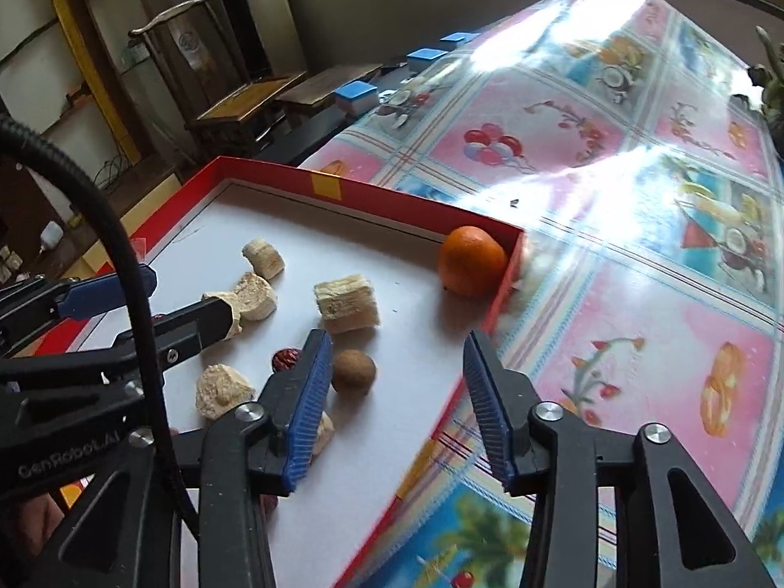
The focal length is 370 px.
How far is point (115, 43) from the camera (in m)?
1.188
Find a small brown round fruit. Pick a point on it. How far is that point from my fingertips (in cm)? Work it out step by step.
Where the fingertips would meet: at (395, 350), depth ≈ 12.9 cm
Small brown round fruit: at (353, 370), depth ≈ 15.3 cm
Ahead = object depth - fingertip depth = 15.3 - 12.9 = 2.4 cm
Right of the fingertips ≈ -1.8 cm
Down from the fingertips ≈ 1.6 cm
Straight-line distance = √(ahead² + right² + down²) = √(2.4² + (-1.8)² + 1.6²) = 3.4 cm
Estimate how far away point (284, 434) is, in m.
0.072
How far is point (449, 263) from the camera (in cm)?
18.3
